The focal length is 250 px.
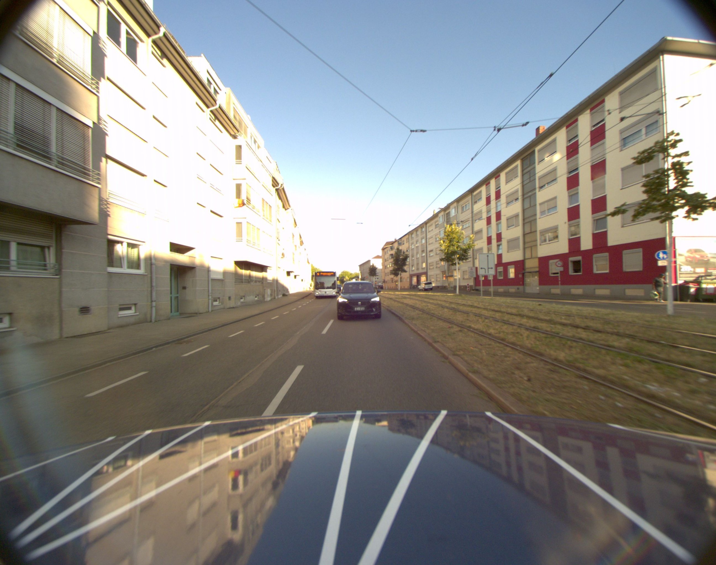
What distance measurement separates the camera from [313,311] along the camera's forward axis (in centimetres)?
1511

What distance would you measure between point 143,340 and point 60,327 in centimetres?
206

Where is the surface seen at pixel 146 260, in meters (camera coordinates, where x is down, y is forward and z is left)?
(-1.02, 10.17, 8.61)

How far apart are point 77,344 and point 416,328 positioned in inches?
387

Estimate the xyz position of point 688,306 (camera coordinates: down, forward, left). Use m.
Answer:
(1.11, 13.33, -17.47)

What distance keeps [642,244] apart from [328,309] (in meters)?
21.6

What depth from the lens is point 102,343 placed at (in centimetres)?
714

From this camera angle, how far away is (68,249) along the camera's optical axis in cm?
741

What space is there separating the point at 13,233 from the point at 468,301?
59.9 ft

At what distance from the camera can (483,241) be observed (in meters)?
35.9

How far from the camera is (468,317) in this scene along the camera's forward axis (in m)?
9.57

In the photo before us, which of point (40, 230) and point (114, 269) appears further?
point (114, 269)

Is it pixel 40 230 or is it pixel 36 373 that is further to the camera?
pixel 40 230

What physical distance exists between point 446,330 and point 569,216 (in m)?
23.3

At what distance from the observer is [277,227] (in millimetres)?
27150

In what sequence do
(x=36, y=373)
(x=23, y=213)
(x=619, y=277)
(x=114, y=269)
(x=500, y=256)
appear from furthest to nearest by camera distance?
(x=500, y=256), (x=619, y=277), (x=114, y=269), (x=23, y=213), (x=36, y=373)

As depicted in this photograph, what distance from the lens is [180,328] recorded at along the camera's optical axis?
9.55 m

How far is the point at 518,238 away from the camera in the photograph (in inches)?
1132

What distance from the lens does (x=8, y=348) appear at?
6.14 meters

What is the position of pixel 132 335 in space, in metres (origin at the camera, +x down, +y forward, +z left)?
(1.67, 8.26, 7.45)

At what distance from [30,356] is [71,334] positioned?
163cm

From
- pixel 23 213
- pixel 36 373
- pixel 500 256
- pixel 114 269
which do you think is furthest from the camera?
pixel 500 256

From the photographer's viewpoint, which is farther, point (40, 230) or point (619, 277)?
point (619, 277)
